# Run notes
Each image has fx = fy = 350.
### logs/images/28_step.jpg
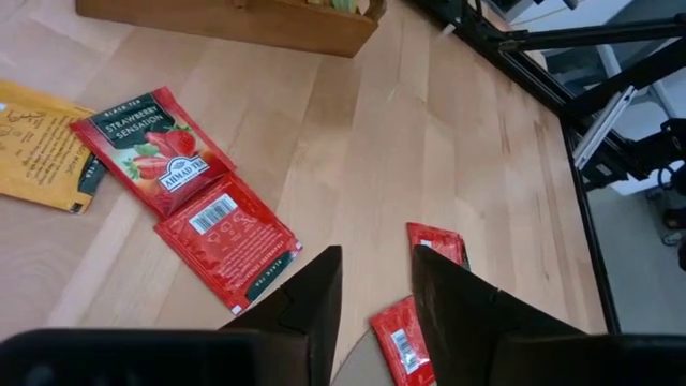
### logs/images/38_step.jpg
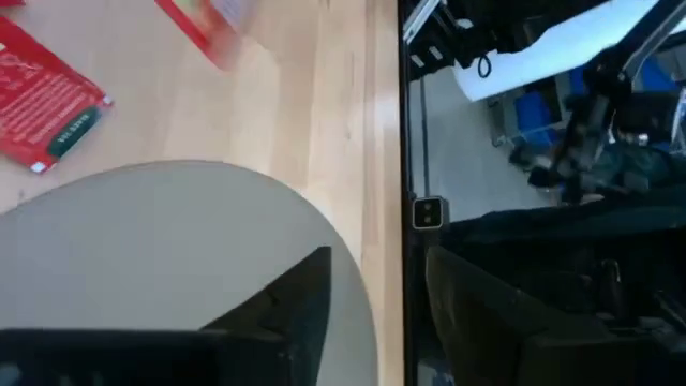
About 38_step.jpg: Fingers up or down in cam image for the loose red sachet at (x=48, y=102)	up
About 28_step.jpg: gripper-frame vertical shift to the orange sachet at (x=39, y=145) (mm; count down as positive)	-18
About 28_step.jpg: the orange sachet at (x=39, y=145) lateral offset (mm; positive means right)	-179
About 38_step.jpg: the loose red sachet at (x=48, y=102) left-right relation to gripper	left
